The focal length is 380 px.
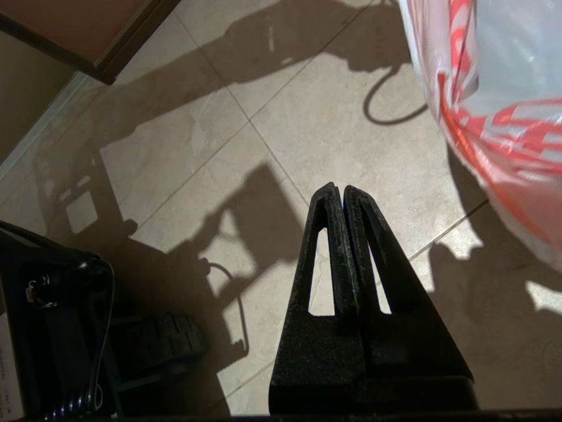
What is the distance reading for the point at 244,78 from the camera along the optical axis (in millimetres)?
591

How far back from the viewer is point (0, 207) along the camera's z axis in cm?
81.1

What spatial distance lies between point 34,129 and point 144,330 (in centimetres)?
58.5

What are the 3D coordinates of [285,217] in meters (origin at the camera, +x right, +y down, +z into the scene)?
(0.007, 0.009, 0.508)

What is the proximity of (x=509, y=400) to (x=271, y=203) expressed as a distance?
352 millimetres

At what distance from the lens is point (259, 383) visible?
477 mm

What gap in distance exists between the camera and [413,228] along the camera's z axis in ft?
1.38

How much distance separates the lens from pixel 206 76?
2.070 feet

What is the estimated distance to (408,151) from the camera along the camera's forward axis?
43.9 cm

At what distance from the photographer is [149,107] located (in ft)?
2.23

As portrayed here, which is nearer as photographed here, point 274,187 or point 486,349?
point 486,349

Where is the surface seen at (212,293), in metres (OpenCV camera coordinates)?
(-0.096, 0.116, 0.542)

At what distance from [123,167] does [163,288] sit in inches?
9.18

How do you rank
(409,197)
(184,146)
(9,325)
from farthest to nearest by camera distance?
(184,146), (409,197), (9,325)

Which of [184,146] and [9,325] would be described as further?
[184,146]

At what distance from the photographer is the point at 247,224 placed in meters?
0.54

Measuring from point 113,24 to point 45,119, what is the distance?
255 millimetres
